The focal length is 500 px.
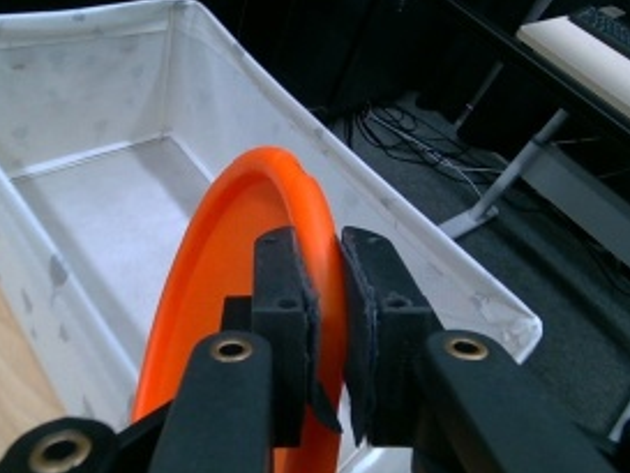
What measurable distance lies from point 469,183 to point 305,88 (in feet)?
2.454

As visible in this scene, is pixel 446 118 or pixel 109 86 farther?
pixel 446 118

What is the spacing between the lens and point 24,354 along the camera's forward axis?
42.4 cm

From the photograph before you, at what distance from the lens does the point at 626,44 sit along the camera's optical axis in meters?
1.270

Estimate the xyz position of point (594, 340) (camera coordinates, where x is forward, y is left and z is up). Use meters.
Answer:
(1.732, -0.922, -0.345)

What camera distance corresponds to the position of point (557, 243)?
2002 millimetres

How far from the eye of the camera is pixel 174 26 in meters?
0.543

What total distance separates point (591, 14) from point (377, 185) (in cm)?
124.7

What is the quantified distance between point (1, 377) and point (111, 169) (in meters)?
0.269

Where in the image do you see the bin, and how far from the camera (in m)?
[77, 84], 0.507 m

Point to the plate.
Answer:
(236, 243)

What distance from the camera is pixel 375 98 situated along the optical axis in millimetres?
2107

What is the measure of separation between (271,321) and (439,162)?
206.4 cm

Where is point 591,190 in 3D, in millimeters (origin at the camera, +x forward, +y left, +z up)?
(1605, -849, 143)

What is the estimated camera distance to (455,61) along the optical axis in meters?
2.075

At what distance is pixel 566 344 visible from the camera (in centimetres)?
167.4

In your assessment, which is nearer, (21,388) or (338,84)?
(21,388)

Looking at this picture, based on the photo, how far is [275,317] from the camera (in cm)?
7.8

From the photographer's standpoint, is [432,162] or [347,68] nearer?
[347,68]
